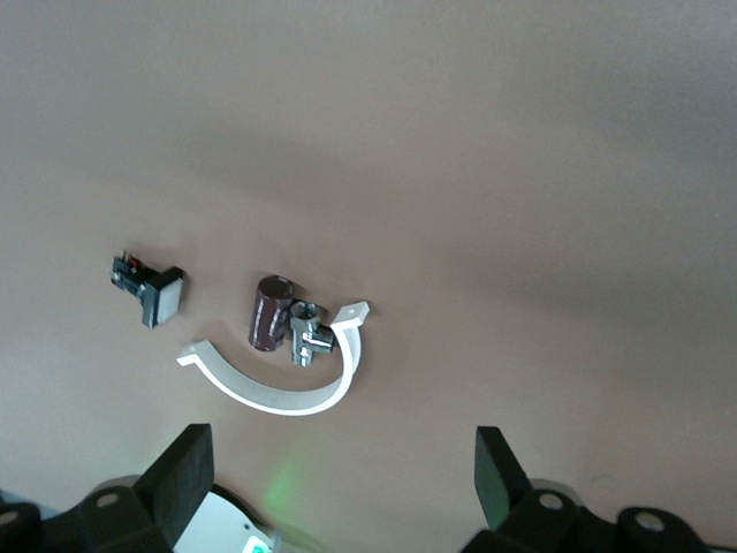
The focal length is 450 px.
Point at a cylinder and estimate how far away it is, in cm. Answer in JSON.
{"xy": [274, 293], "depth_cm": 34.8}
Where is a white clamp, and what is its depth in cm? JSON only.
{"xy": [247, 391], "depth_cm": 42.9}
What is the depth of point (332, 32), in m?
0.261
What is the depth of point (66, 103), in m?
0.326
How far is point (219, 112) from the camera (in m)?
0.303
